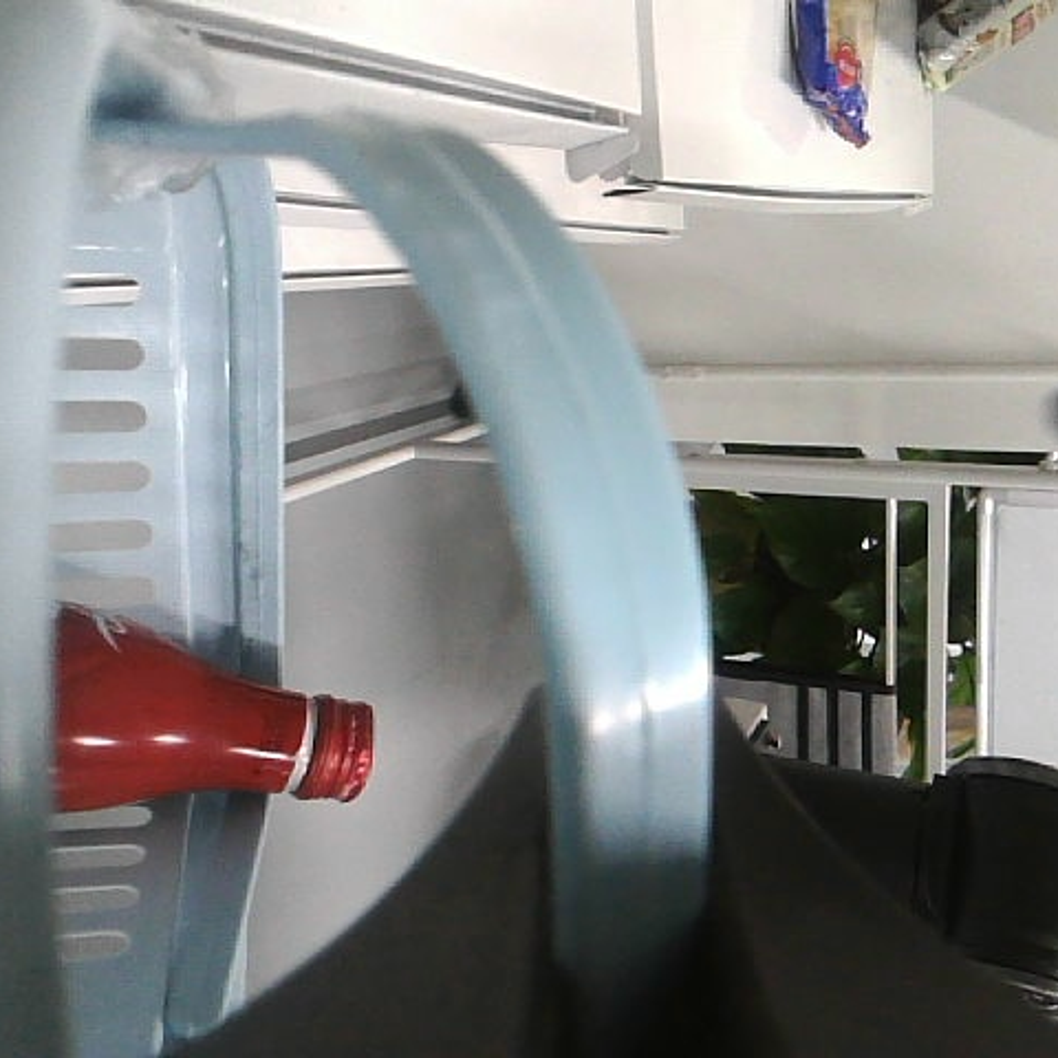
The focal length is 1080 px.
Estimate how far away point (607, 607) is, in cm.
7.6
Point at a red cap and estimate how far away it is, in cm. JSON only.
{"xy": [342, 754], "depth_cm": 31.4}
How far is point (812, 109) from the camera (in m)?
0.779
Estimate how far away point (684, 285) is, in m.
1.609
